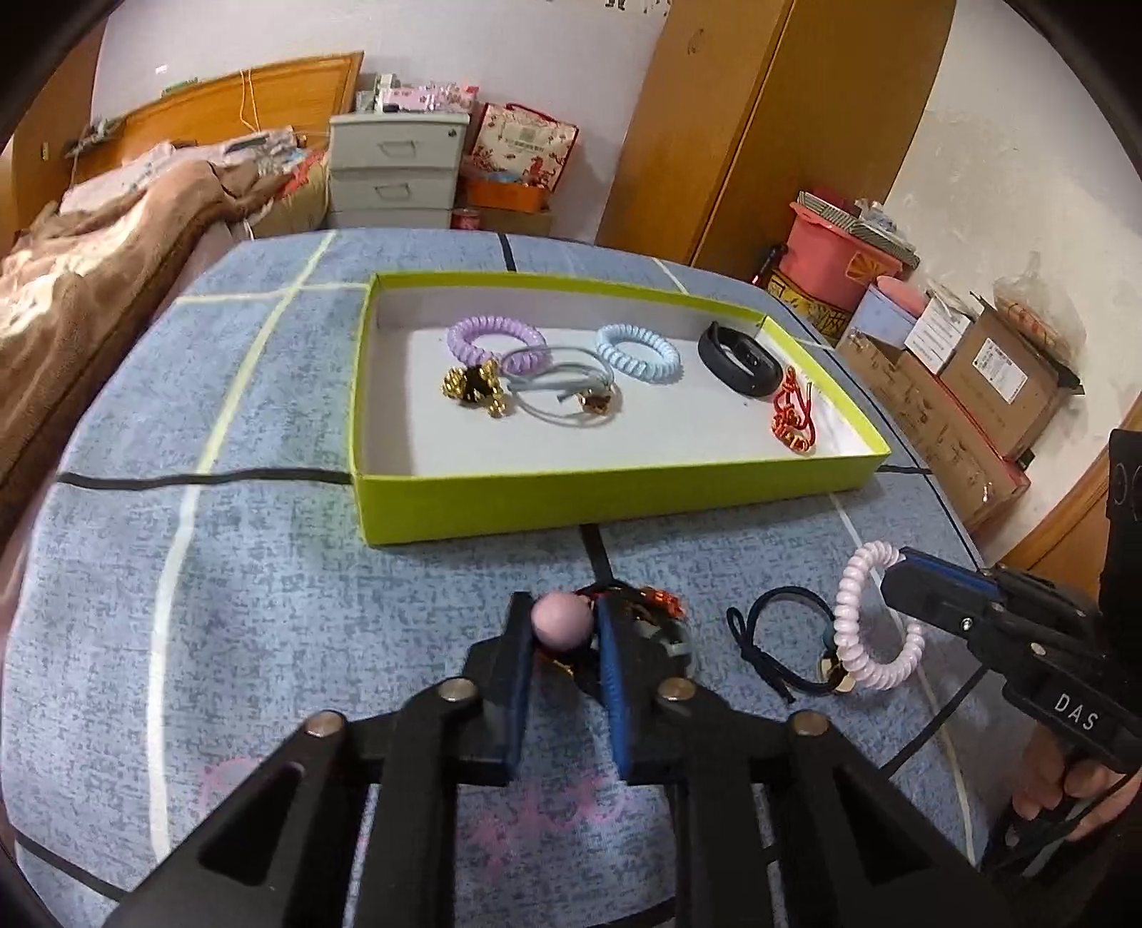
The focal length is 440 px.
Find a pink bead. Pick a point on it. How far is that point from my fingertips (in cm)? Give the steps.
Where the fingertips would meet: pixel (563, 606), depth ≈ 13.1 cm
Pink bead: pixel (561, 619), depth ≈ 10.5 cm
Forward = object depth − fingertip depth = 10.5 − 13.1 = -2.6 cm
Right of the fingertips ≈ 0.0 cm
Down from the fingertips ≈ -0.3 cm
Straight-line distance = √(forward² + right² + down²) = √((-2.6)² + 0.0² + (-0.3)²) = 2.6 cm
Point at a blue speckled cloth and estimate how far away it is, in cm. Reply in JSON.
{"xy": [287, 619], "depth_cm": 11.2}
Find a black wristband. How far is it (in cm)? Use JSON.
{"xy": [763, 372], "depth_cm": 27.5}
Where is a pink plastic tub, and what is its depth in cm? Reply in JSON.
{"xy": [826, 262], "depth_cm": 82.9}
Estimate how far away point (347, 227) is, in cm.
102.1
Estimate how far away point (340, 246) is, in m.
0.282
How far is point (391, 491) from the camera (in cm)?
11.8
